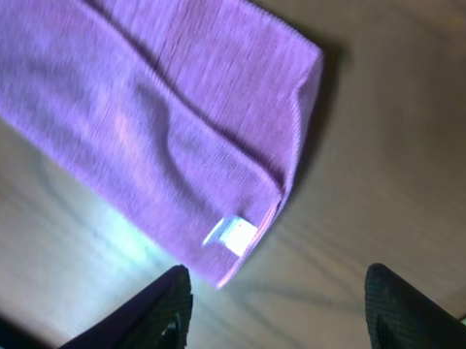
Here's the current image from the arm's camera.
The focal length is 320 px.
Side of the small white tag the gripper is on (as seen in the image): right
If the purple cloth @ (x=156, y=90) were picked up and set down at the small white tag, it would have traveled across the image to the right.
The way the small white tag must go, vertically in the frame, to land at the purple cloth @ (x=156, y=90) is up.
